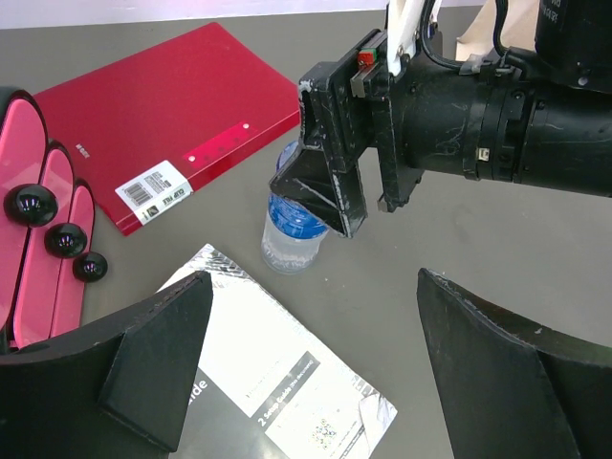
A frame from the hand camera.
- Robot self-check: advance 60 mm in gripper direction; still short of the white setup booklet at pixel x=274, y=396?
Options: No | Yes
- No
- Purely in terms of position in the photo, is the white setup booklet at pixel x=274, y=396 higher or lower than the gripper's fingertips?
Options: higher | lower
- lower
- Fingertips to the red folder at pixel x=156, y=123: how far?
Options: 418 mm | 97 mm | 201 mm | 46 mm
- 418 mm
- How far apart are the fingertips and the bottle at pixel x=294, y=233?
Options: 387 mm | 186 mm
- 186 mm
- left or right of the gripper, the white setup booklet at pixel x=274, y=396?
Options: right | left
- left
